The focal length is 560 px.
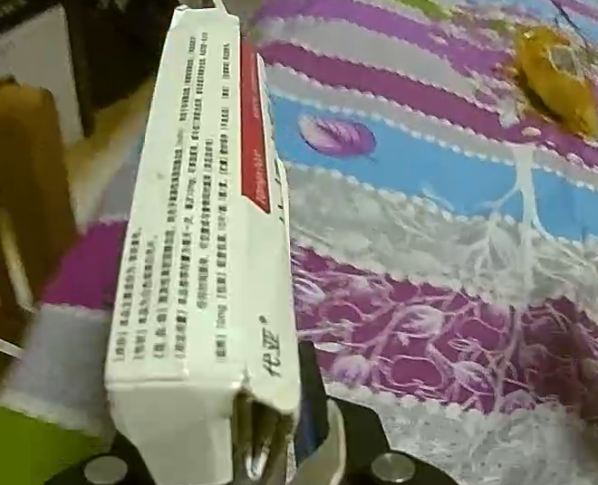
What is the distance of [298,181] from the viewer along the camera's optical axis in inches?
10.39

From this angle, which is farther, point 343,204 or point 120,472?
point 343,204

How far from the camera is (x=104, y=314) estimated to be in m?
0.195

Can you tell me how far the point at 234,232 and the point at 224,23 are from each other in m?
0.069

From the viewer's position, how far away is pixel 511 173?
1.006 feet

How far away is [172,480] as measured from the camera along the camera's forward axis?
6.6 cm

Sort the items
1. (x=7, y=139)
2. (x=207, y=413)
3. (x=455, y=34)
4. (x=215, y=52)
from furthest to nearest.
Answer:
(x=455, y=34), (x=7, y=139), (x=215, y=52), (x=207, y=413)

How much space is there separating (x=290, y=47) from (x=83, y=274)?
224mm

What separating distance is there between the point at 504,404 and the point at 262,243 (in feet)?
0.480

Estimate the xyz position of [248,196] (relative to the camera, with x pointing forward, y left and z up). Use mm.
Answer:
(90, 8, 7)

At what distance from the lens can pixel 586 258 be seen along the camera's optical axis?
0.262 meters

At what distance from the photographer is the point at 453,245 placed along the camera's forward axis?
251mm

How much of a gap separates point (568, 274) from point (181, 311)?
0.232 m

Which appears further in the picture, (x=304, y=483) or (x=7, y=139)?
(x=7, y=139)

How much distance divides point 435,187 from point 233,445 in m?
0.234

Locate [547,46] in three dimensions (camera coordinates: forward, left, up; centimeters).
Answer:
(38.4, -19.6, 15.0)

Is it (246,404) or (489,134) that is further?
(489,134)

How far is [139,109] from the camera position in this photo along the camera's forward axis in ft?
3.770

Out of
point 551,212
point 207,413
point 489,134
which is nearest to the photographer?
point 207,413

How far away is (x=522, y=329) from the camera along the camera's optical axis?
21.9 cm

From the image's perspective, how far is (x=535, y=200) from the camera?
0.290 m

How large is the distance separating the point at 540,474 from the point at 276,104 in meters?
0.232

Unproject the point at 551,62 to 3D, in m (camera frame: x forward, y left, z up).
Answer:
(0.370, -0.190, 0.132)
